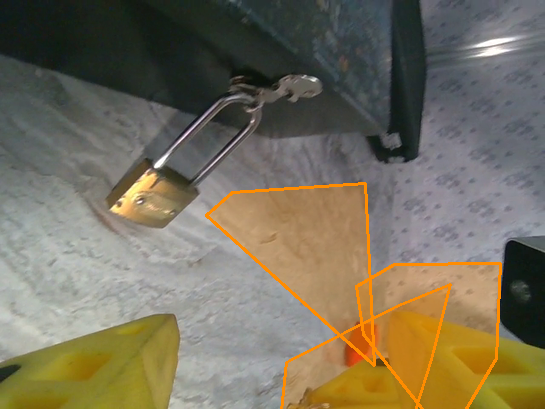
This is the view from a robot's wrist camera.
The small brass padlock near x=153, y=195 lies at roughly 13.8 centimeters from the camera.
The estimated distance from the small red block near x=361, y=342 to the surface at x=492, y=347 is 40.0 centimeters.
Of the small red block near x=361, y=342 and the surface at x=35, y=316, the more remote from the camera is the small red block near x=361, y=342.
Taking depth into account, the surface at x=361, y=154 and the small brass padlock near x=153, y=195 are 37.8 centimeters apart.
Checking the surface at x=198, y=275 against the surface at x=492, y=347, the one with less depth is the surface at x=492, y=347.
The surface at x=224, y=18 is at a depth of 7.8 centimeters.
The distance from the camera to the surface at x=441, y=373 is 6.3 centimeters.
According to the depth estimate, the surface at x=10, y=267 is 11.1 centimeters from the camera.
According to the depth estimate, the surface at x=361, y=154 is 46.9 centimeters from the camera.
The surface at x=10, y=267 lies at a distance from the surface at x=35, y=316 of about 2.0 centimeters.
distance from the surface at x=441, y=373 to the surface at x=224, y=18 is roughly 8.9 centimeters
